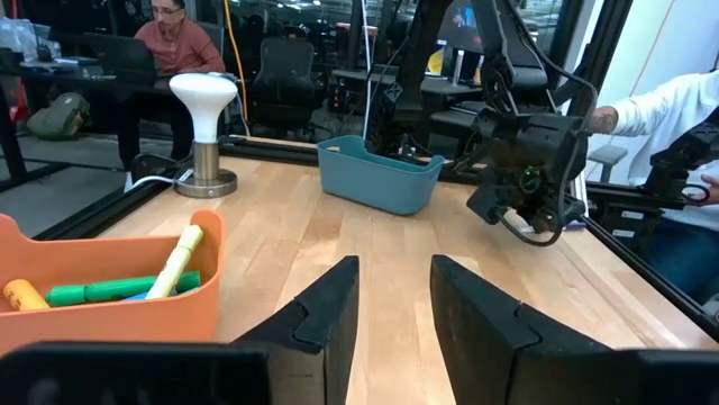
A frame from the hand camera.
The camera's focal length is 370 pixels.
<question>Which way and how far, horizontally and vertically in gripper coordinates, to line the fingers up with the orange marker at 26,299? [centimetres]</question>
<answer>29.8 centimetres left, 12.4 centimetres down</answer>
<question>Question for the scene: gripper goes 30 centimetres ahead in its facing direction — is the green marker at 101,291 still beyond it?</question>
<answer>no</answer>
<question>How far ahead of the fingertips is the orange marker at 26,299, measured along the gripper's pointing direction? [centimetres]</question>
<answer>16.4 centimetres</answer>
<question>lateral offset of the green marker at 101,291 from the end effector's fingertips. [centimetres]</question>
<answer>25.2 centimetres left</answer>
